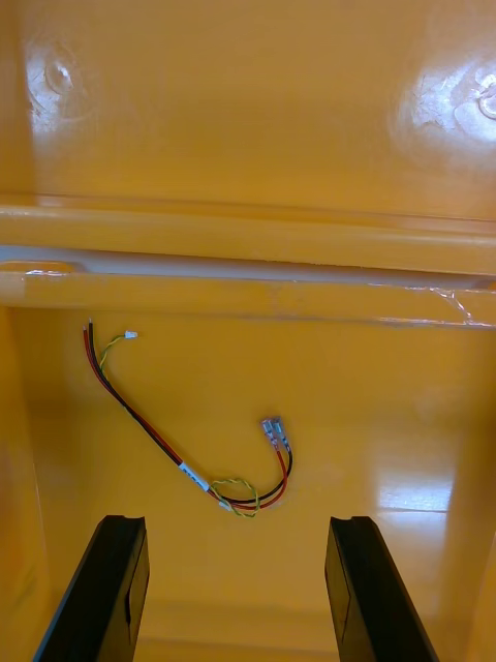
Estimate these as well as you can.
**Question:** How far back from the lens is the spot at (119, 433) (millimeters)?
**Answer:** around 253 millimeters

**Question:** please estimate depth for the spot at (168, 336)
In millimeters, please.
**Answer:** around 233 millimeters

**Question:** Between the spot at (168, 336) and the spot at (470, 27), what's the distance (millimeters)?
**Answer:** around 208 millimeters

